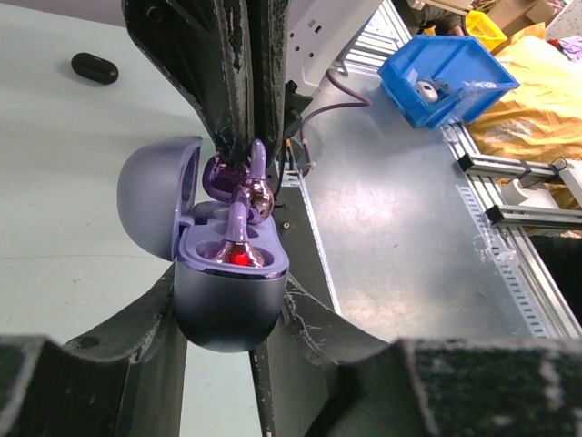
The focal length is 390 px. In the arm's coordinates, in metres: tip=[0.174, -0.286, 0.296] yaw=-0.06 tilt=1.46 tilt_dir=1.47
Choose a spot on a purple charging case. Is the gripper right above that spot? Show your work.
Purple charging case: at (227, 304)
Where the gripper would land: (230, 269)
Error right in the picture ≈ -0.016 m
Error up in the picture ≈ -0.035 m
Picture right, in the arm's axes = (cos(yaw), sin(yaw)) = (cos(-0.06), sin(-0.06)) = (0.998, -0.060)
Picture up, in the arm's axes = (-sin(yaw), cos(yaw)) = (0.060, 0.998)
Move = error right × picture right + error up × picture up = -0.016 × (0.998, -0.060) + (-0.035) × (0.060, 0.998) = (-0.018, -0.034) m
Goal = tip + move = (0.174, -0.286) + (-0.018, -0.034) = (0.156, -0.320) m
Distance to move = √((-0.018)² + (-0.034)²) = 0.038 m
Lined up (within 0.02 m)? 0.038 ≥ 0.02, so no
